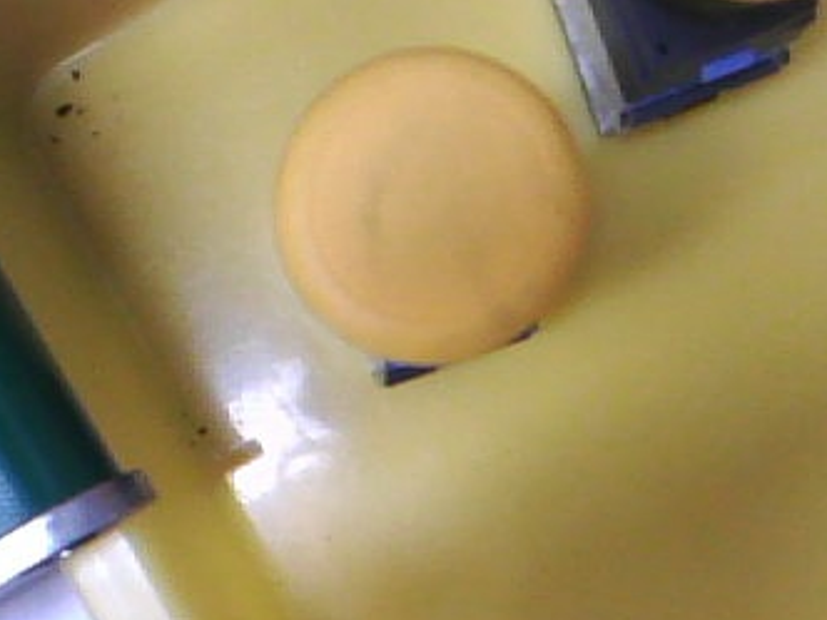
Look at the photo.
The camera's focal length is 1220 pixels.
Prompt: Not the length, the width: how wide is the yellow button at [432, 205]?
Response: 3.8 cm

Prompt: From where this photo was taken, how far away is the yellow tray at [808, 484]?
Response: 22.1 cm

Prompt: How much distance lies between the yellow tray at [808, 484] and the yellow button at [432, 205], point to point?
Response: 10.9 cm

